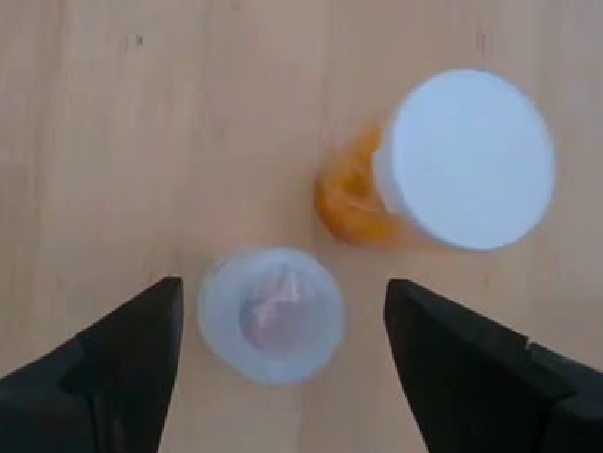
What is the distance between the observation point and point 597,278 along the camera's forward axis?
213mm

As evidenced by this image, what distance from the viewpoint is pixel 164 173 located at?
16.3 cm

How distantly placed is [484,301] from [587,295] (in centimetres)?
4.8

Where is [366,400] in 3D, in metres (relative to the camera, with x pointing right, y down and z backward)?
(0.023, 0.064, -0.179)

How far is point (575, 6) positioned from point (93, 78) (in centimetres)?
20.6

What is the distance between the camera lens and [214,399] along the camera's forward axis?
0.162 meters

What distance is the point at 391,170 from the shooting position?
117 millimetres

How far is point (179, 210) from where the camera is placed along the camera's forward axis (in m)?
0.164

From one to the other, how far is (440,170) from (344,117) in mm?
74

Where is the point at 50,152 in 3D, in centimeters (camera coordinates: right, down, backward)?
(-8.5, -2.5, -15.2)

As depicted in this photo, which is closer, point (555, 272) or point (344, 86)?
point (344, 86)

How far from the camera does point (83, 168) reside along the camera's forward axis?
0.509 feet

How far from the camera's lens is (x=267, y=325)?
0.109 metres

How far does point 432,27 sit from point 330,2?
44 millimetres

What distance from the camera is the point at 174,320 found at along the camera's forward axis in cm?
9.1

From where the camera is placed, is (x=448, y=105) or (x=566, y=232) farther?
(x=566, y=232)

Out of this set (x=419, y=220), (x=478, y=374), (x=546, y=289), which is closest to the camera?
(x=478, y=374)
